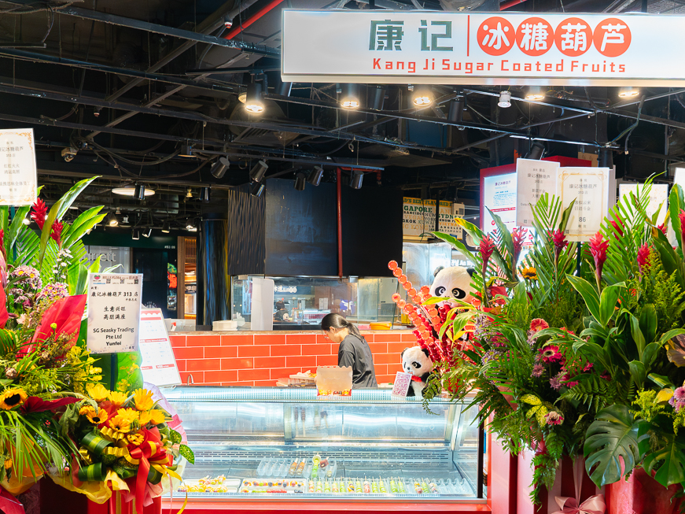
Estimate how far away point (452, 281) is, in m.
3.72
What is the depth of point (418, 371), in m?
3.46
